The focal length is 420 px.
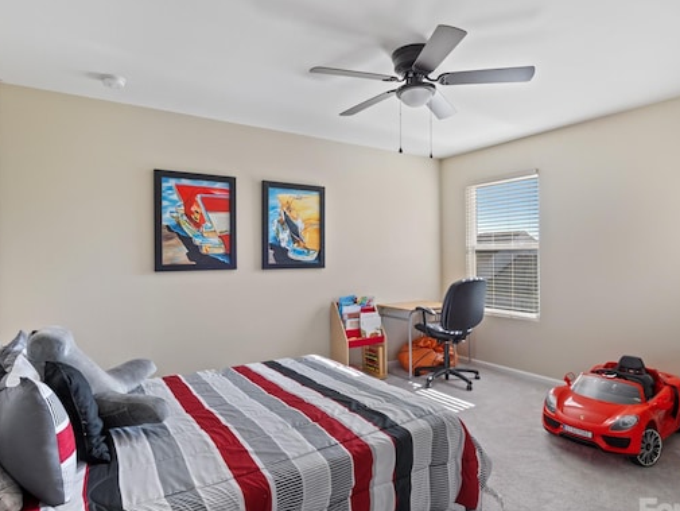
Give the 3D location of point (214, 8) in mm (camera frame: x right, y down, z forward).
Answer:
(-628, -1239, 2115)

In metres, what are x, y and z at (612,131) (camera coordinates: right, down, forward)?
(2.38, -1.08, 3.62)

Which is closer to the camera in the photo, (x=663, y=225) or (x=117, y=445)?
(x=117, y=445)

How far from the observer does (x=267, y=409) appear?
7.10 ft

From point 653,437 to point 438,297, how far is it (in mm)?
2909

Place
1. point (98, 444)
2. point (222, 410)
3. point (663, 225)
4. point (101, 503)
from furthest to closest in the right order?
point (663, 225), point (222, 410), point (98, 444), point (101, 503)

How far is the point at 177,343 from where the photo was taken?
3600 mm

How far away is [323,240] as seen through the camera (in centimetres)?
437

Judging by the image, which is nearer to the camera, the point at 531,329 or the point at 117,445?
the point at 117,445

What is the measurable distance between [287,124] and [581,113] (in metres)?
2.61

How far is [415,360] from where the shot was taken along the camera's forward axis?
467 centimetres

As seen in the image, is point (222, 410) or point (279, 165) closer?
point (222, 410)

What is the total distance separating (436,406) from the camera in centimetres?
214

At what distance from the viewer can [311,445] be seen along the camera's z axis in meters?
1.77

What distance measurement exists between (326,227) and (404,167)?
1328 millimetres

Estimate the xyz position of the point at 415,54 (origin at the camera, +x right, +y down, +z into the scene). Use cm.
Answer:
(43, -115, 239)

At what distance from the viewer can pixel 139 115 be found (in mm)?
3441

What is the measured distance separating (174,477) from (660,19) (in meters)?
3.14

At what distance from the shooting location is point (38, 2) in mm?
2064

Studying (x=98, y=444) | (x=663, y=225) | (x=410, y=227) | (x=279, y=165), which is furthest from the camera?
(x=410, y=227)

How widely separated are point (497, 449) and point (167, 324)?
8.95ft

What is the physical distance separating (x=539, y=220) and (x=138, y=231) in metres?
3.75

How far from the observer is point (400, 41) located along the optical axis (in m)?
2.38
